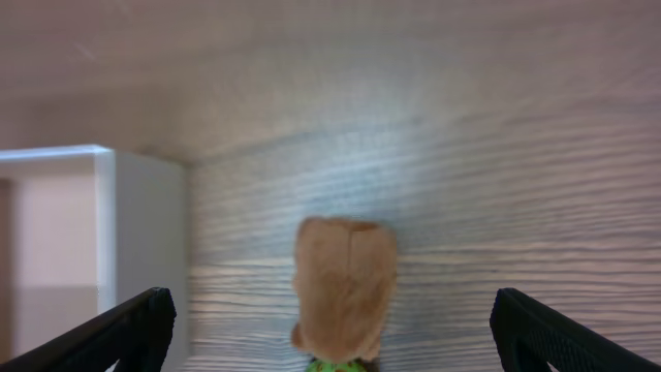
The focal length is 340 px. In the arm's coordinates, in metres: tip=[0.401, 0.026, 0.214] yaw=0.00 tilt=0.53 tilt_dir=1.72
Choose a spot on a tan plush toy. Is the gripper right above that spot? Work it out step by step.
Tan plush toy: pixel (345, 253)
Where the gripper would land: (345, 254)
Gap right in the image ≈ 0.000 m
Gap up in the image ≈ 0.001 m
Image right, in the arm's axes = (cos(yaw), sin(yaw)) = (cos(0.00), sin(0.00)) = (1.000, 0.000)
Image up, in the arm's axes = (-sin(yaw), cos(yaw)) = (0.000, 1.000)
Move = gap right × image right + gap up × image up = 0.000 × (1.000, 0.000) + 0.001 × (0.000, 1.000) = (0.000, 0.001) m
Goal = tip + move = (0.401, 0.026) + (0.000, 0.001) = (0.401, 0.027) m
Length of the move = √(0.000² + 0.001²) = 0.001 m
Lined up (within 0.02 m)? 0.001 < 0.02, so yes
